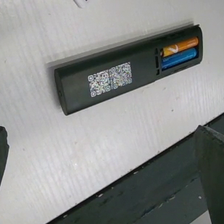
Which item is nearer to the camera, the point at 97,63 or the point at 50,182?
the point at 97,63

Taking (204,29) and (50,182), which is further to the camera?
(204,29)

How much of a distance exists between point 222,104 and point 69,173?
195mm

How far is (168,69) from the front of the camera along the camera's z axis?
0.948 feet

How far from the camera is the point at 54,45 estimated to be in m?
0.24

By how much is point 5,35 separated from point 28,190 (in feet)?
0.44

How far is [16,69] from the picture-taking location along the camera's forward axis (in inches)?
8.99

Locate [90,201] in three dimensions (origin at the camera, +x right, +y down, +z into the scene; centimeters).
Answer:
(-2.2, 8.8, 31.6)

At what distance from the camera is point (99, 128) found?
28.8 cm

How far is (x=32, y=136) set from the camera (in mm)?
255

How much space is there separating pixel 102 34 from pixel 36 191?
0.481 ft

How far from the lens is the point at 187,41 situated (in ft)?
0.95

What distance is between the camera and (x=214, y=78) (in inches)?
13.59

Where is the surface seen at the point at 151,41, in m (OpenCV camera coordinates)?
(0.034, -0.061, 0.271)

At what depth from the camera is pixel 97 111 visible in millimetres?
280

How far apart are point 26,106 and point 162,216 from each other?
0.754 feet

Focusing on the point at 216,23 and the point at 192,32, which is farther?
the point at 216,23
